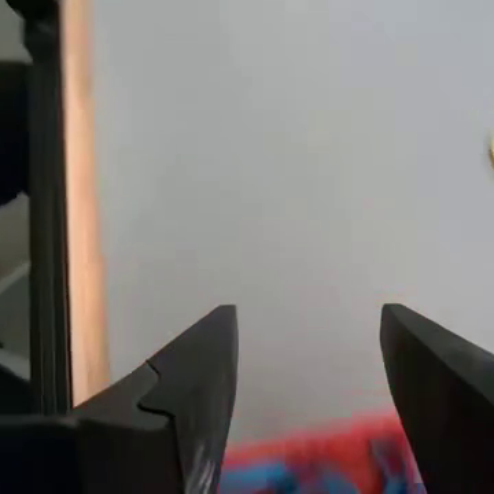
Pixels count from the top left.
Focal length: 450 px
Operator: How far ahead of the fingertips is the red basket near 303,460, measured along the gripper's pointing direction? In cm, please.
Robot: roughly 5.3 cm
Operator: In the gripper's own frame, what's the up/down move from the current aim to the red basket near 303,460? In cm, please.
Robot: down by 9.8 cm
